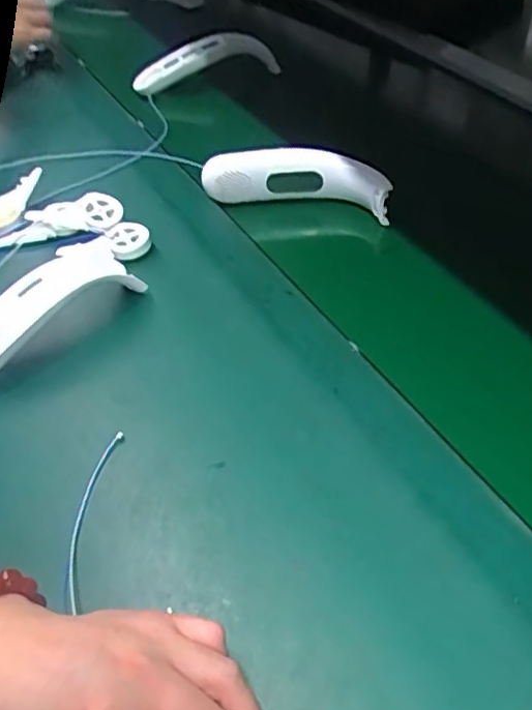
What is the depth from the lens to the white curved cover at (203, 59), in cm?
85.6
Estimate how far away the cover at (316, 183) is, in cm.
63.0
